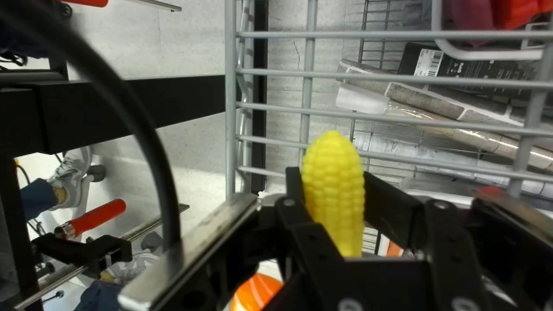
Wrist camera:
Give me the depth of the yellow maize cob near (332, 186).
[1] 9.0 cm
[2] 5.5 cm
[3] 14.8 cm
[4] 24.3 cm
[3]
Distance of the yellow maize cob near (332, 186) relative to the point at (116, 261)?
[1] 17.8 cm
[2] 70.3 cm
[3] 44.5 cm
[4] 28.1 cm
[4]
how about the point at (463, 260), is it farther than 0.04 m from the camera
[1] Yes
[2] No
[1]
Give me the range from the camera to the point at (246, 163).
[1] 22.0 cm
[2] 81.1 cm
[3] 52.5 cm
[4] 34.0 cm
[1]
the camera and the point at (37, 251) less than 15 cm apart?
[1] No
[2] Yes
[1]
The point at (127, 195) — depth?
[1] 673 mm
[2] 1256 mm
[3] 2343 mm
[2]
